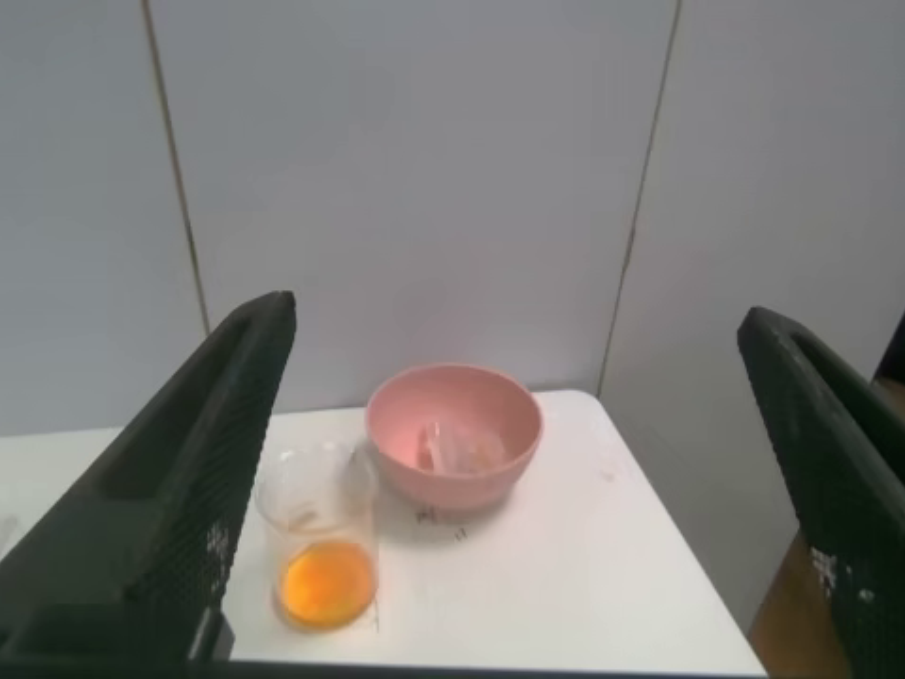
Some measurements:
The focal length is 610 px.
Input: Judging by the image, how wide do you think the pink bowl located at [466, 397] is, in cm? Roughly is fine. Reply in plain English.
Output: Somewhere near 14 cm.
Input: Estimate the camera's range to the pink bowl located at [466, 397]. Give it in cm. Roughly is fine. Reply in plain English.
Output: Maybe 57 cm.
